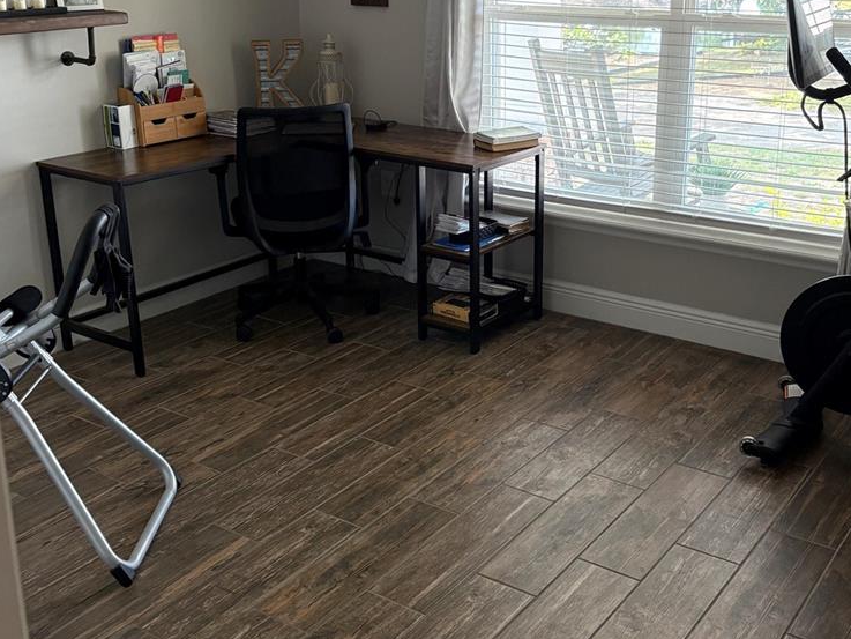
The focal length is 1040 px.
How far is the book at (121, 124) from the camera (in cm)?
415.0
